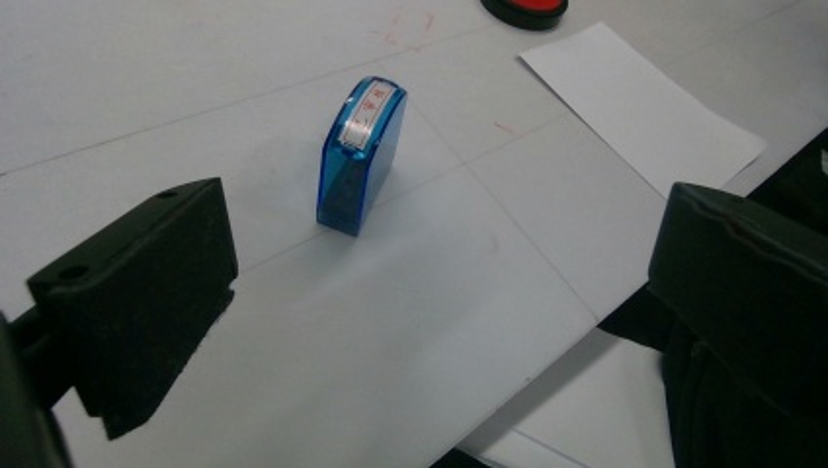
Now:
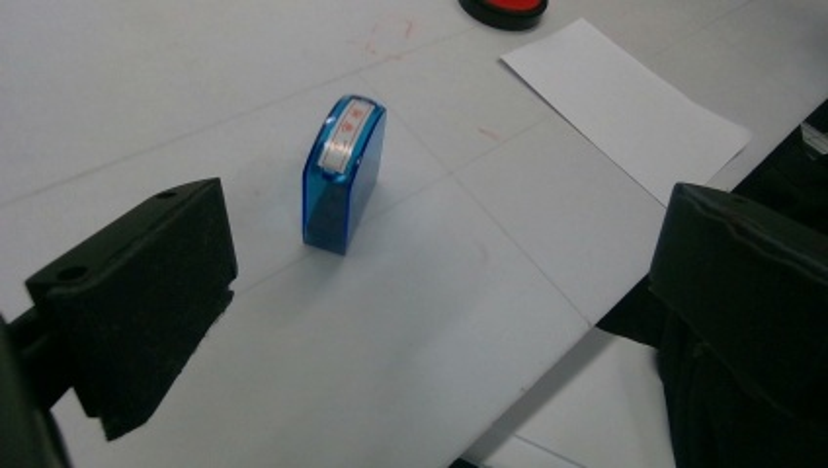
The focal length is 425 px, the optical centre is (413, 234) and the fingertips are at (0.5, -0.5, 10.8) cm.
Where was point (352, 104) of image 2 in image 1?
[374, 85]
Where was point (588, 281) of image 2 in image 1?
[597, 278]
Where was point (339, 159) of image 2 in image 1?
[359, 137]
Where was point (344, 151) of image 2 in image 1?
[365, 129]
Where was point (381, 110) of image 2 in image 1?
[402, 92]
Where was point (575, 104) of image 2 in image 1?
[590, 105]
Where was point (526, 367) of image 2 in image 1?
[532, 358]
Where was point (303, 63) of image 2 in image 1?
[324, 48]
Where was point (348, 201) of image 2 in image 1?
[365, 181]
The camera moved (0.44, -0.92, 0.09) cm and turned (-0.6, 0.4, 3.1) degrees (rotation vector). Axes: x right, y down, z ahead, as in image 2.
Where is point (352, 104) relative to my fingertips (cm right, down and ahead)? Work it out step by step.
Match in image 1: (374, 85)
Lens distortion: small
With the camera's turn undone = (374, 85) rotated by (0.6, -0.4, -3.1) degrees = (363, 82)
Disparity in y = 82 − 104 = -22 px
Pixels from centre = 82 − 234 = -152 px
Depth = (focal length × move down − pixels from centre × move ahead) ÷ disparity = (425 × (-0.92) − (-152) × 0.09) ÷ (-22) = (-391 − (-13.68)) ÷ (-22) = -377.32 ÷ (-22) = 17.2 cm
Right of the camera = (x − centre x) × depth ÷ focal length = (352 − 413) × 17.2 ÷ 425 = -2.5 cm
Down from the camera = (y − centre y) × depth ÷ focal length = (104 − 234) × 17.2 ÷ 425 = -5.3 cm
From the fingertips = (right, down, depth) − fingertips = (-2.5, -5.3, 17.2) − (0.5, -0.5, 10.8) = (-3.0, -4.8, 6.4) cm
Would the fingertips close on that exact spot? no
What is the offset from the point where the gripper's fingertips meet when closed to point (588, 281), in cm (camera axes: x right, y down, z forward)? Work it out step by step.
Match in image 1: (597, 278)
Lens distortion: small
With the camera's turn undone = (597, 278) rotated by (0.6, -0.4, -3.1) degrees = (595, 263)
Disparity in y = 263 − 281 = -18 px
Pixels from centre = 263 − 234 = 29 px
Depth = (focal length × move down − pixels from centre × move ahead) ÷ disparity = (425 × (-0.92) − 29 × 0.09) ÷ (-18) = (-391 − 2.61) ÷ (-18) = -393.61 ÷ (-18) = 21.9 cm
Right of the camera = (x − centre x) × depth ÷ focal length = (588 − 413) × 21.9 ÷ 425 = 9.0 cm
Down from the camera = (y − centre y) × depth ÷ focal length = (281 − 234) × 21.9 ÷ 425 = 2.4 cm
From the fingertips = (right, down, depth) − fingertips = (9.0, 2.4, 21.9) − (0.5, -0.5, 10.8) = (8.5, 2.9, 11.1) cm
Would the fingertips close on that exact spot? no
